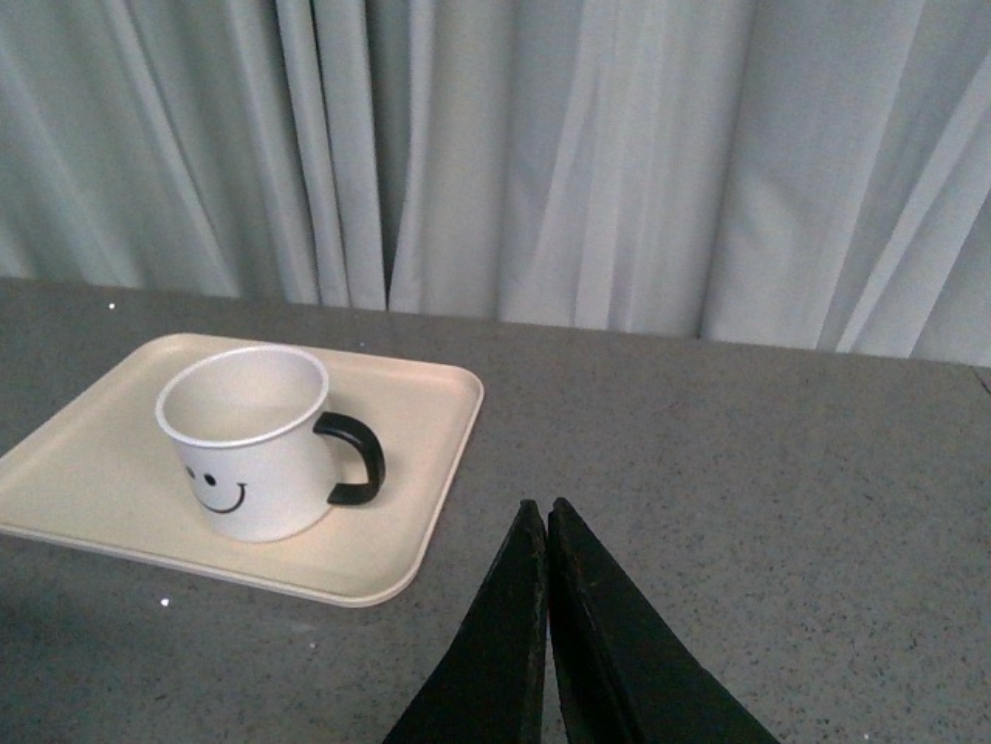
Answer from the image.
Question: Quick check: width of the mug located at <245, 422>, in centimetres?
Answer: 8.3

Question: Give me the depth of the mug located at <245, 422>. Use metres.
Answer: 0.391

